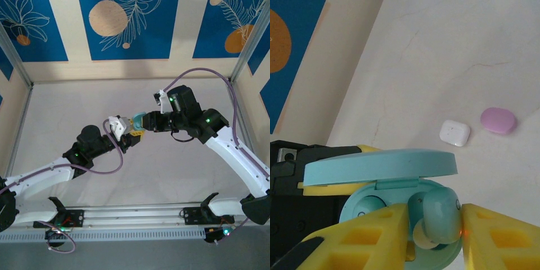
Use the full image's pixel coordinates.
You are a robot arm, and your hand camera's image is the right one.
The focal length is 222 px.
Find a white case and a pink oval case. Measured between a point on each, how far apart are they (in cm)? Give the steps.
White case: pixel (454, 132), depth ≈ 41.8 cm
Pink oval case: pixel (498, 120), depth ≈ 37.0 cm
Offset in the image plane ≈ 7.1 cm
Depth offset = 41.8 - 37.0 = 4.8 cm
Total distance = √(offset in the image plane² + depth offset²) = √(7.1² + 4.8²) = 8.6 cm
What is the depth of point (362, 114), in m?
0.619
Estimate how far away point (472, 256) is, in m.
0.072
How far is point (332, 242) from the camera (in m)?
0.061
